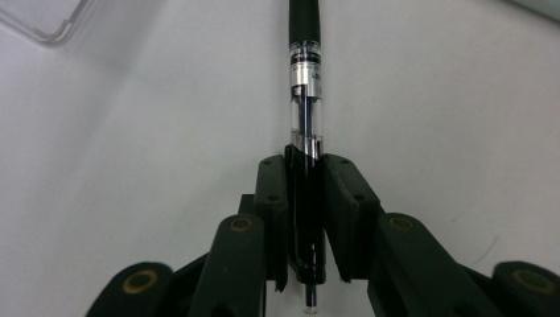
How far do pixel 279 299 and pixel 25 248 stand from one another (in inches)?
3.93

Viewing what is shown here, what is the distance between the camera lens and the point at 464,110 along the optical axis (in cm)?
11.7

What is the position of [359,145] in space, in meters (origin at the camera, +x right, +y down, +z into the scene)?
(0.032, -0.005, 0.116)

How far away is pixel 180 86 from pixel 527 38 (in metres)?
0.146

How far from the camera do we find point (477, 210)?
4.50 inches

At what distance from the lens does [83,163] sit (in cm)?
11.3

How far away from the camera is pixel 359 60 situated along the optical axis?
11.8cm

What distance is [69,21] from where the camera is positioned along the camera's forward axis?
0.116m

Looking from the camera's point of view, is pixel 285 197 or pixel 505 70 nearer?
pixel 285 197

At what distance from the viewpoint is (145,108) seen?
115 mm

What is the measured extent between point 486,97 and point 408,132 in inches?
1.44

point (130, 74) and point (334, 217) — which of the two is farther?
point (130, 74)

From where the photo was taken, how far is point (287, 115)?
11.6 cm

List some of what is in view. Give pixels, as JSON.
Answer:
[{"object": "black-and-clear ballpoint pen", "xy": [304, 99]}]

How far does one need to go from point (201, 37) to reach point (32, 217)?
3.84 inches

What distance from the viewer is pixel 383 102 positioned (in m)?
0.117

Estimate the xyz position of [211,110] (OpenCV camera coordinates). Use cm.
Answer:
(-2.7, -2.0, 11.6)
